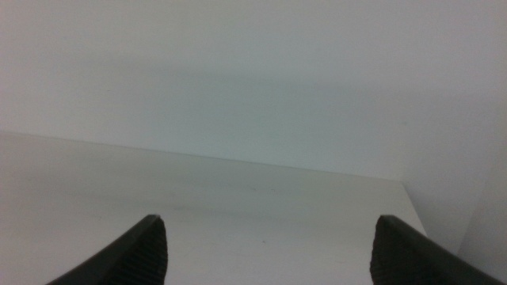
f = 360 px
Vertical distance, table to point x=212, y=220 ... 0cm
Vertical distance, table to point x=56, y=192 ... 0cm
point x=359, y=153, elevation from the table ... 4cm
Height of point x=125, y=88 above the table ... 11cm
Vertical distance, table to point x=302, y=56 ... 20cm
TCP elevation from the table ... 25cm
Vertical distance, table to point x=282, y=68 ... 18cm
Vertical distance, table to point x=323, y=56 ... 21cm
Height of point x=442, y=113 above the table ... 14cm
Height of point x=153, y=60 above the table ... 17cm
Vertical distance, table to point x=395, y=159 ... 4cm
